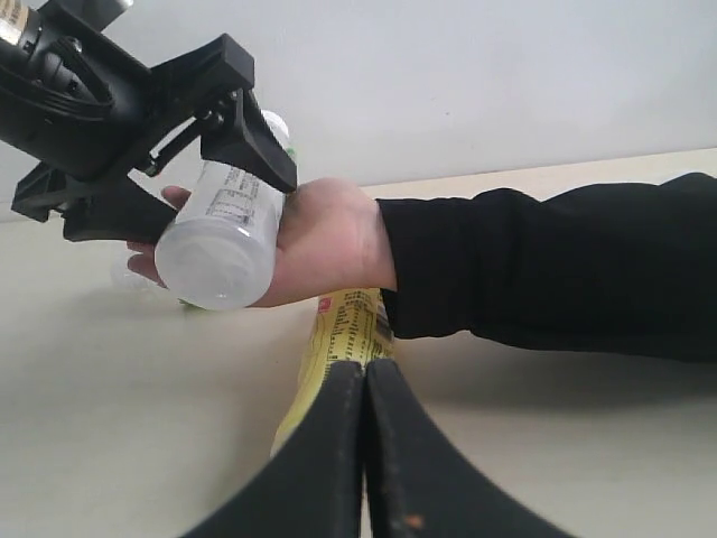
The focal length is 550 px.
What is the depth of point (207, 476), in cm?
34.2
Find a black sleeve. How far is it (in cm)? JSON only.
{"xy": [598, 268], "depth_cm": 29.1}
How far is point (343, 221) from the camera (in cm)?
29.5
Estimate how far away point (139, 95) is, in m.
0.25
